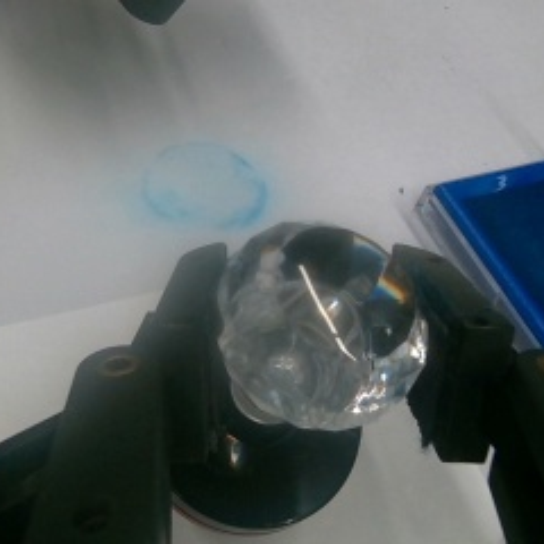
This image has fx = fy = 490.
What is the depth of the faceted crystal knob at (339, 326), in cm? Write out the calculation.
True span ≈ 3.4 cm
Endpoints: (223, 326), (425, 326)
Apparent span = 425 - 223 = 202 px
Depth = focal length · true span / apparent span = 490 · 3.4 / 202 = 8.2 cm
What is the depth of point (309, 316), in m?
0.081
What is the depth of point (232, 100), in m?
0.224
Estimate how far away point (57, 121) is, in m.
0.200
